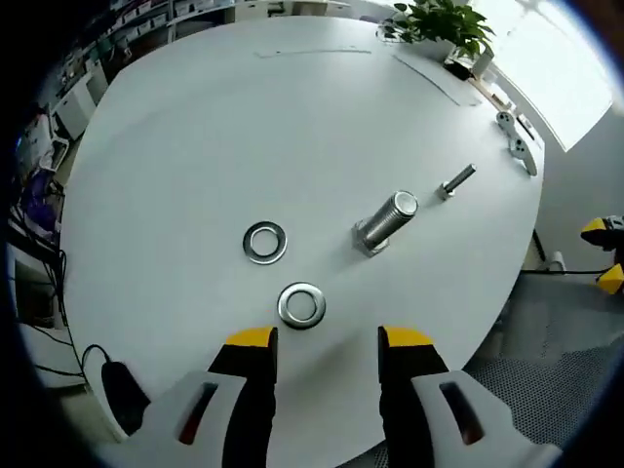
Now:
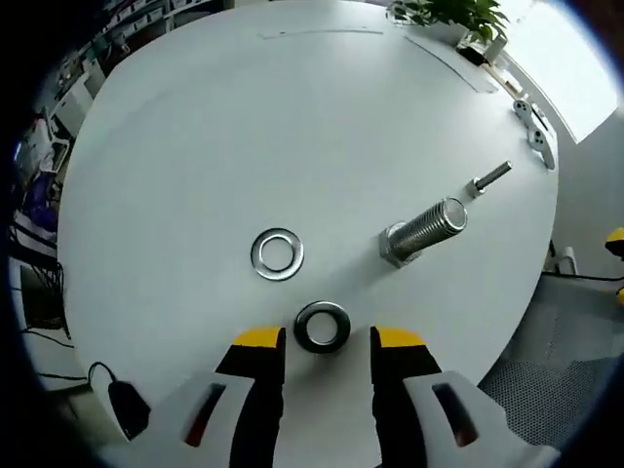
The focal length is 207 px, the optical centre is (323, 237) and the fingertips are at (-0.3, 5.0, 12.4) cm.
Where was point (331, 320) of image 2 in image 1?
[309, 299]
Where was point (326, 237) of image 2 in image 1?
[307, 229]
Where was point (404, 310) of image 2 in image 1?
[376, 295]
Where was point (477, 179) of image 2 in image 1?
[446, 183]
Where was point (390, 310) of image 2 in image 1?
[364, 295]
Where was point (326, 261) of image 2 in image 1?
[307, 249]
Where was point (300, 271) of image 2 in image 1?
[284, 256]
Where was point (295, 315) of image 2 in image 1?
[278, 295]
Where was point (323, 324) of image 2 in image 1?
[301, 302]
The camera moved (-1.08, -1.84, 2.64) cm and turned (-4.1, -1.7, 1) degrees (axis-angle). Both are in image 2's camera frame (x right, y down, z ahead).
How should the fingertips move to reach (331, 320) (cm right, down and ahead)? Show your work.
Match in image 1: (309, 299)
Lens distortion: small
Without the rotation = (309, 299) rotated by (4.1, 1.7, -1) degrees = (316, 283)
Disparity in y = 283 - 320 = -37 px
Pixels from centre = 283 - 237 = 46 px
Depth = (focal length · move down - pixels from centre · move ahead) / disparity = (207 · (-1.84) - 46 · 2.64) / (-37) = (-380.88 - 121.44) / (-37) = -502.32 / (-37) = 13.6 cm
Right of the camera ≈ 0.5 cm
Down from the camera ≈ 5.8 cm
Offset = (right, down, depth) - fingertips = (0.5, 5.8, 13.6) - (-0.3, 5.0, 12.4) = (0.8, 0.8, 1.2) cm
Between the fingers? maybe
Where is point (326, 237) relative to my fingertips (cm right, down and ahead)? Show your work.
Match in image 1: (307, 229)
Lens distortion: small
Without the rotation = (307, 229) rotated by (4.1, 1.7, -1) degrees = (313, 214)
Disparity in y = 214 - 237 = -23 px
Pixels from centre = 214 - 237 = -23 px
Depth = (focal length · move down - pixels from centre · move ahead) / disparity = (207 · (-1.84) - (-23) · 2.64) / (-23) = (-380.88 - (-60.72)) / (-23) = -320.16 / (-23) = 13.9 cm
Right of the camera = (x - centre x) · depth / focal length = (326 - 323) · 13.9 / 207 = 0.2 cm
Down from the camera = (y - centre y) · depth / focal length = (237 - 237) · 13.9 / 207 = 0.0 cm
Offset = (right, down, depth) - fingertips = (0.2, 0.0, 13.9) - (-0.3, 5.0, 12.4) = (0.5, -5.0, 1.5) cm
Between the fingers? no
